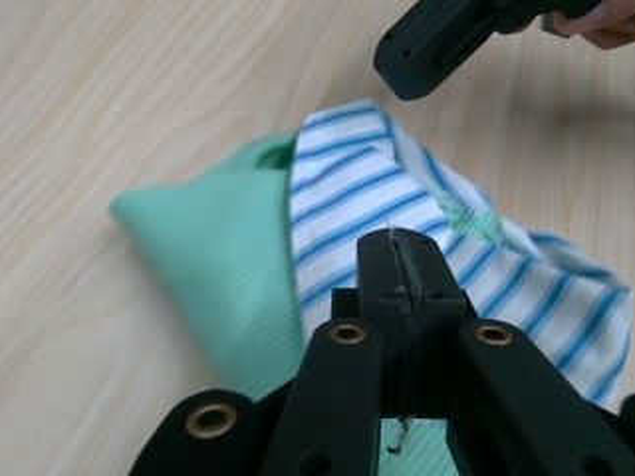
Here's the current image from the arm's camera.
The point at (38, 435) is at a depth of 0.14 m.
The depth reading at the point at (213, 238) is 0.16 m.
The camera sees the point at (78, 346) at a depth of 0.16 m.
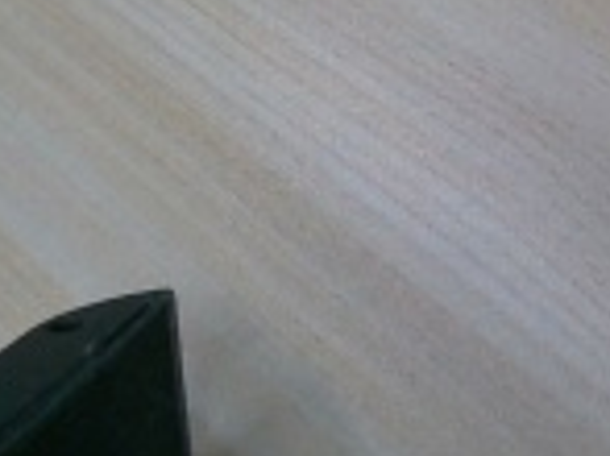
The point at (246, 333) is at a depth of 0.11 m.
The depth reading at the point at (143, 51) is 0.13 m.
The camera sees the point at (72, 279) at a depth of 0.12 m.
